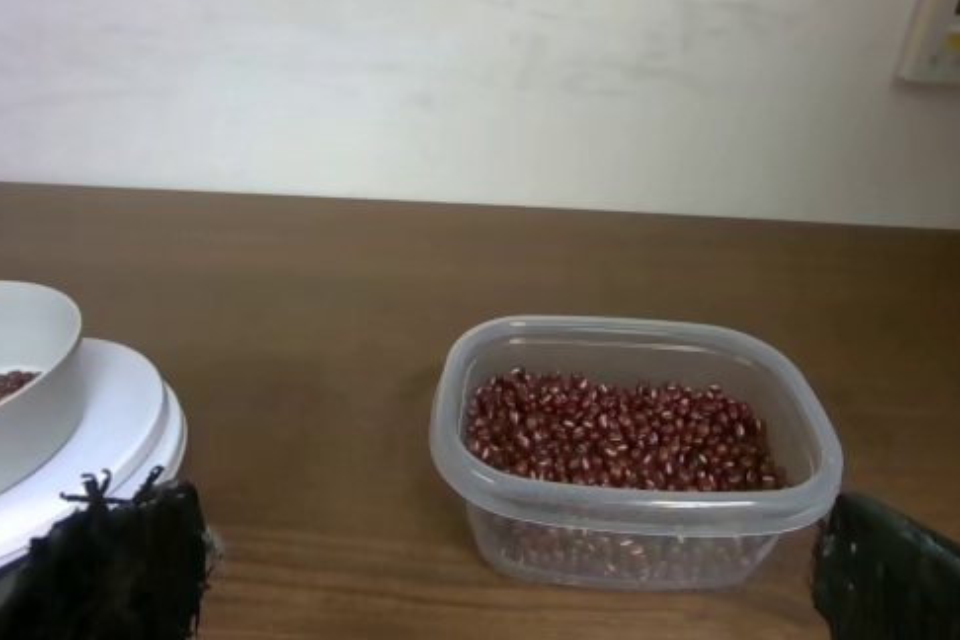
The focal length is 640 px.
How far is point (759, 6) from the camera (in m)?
0.533
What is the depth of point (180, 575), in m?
0.087
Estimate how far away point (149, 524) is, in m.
0.080
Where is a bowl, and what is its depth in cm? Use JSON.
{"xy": [575, 534], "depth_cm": 23.9}
